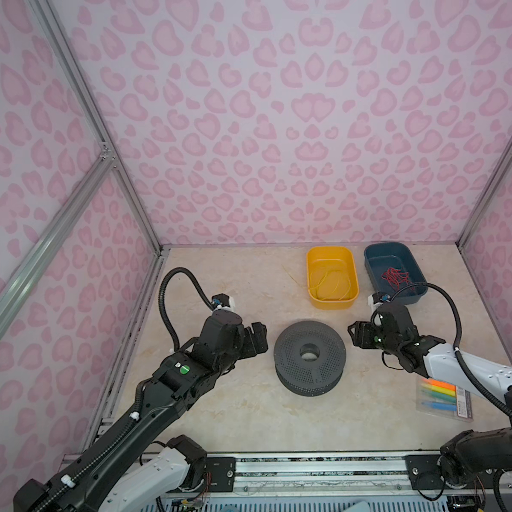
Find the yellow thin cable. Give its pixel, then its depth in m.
(325, 297), 1.010 m
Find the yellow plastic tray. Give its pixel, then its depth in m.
(333, 278), 1.086 m
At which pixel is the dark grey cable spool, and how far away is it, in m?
(300, 376), 0.834 m
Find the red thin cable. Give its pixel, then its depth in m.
(397, 278), 1.100 m
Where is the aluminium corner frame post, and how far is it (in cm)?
(45, 13), 69.3 cm
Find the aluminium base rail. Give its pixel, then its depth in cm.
(345, 471), 76.4 cm
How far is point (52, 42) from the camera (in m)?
0.728
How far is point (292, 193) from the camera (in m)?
1.094
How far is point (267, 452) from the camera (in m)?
0.798
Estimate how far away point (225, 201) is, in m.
1.115
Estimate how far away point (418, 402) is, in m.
0.850
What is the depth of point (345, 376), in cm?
90.2
